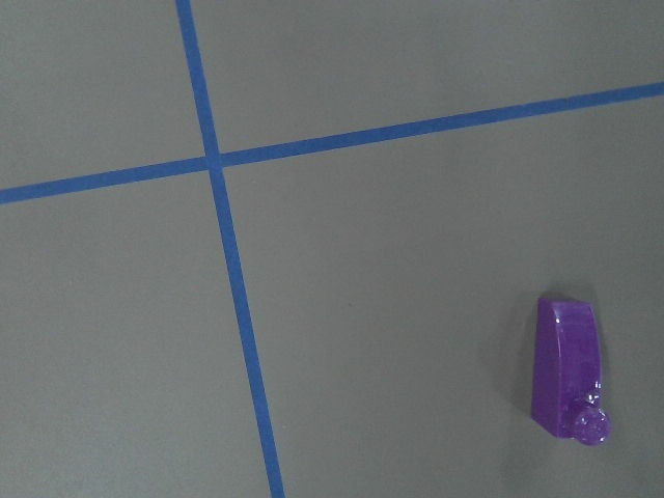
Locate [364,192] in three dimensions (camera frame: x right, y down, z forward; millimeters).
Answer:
(24, -44, 353)

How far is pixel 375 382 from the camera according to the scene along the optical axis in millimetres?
361

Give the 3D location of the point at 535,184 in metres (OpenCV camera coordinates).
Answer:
(0.153, -0.051, 0.363)

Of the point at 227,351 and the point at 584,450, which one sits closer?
the point at 227,351

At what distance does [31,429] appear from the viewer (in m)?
0.34

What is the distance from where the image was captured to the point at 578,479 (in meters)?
0.38

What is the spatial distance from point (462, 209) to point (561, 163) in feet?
0.28

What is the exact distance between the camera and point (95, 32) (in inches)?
13.22

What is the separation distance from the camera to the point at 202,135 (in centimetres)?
34.5

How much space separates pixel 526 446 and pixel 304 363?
0.19 metres

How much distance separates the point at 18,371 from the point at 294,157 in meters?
0.25

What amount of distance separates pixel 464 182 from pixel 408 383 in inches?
6.15

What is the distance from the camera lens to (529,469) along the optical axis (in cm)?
37.6

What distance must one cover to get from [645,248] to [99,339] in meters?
0.42

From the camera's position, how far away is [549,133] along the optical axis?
362 mm

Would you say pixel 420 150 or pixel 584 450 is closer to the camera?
pixel 420 150

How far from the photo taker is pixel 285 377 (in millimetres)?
357

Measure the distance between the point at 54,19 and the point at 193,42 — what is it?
97 mm

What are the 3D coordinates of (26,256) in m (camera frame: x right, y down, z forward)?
(-0.214, 0.003, 0.337)

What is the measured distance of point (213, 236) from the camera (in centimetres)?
34.7

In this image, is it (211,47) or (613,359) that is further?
(613,359)
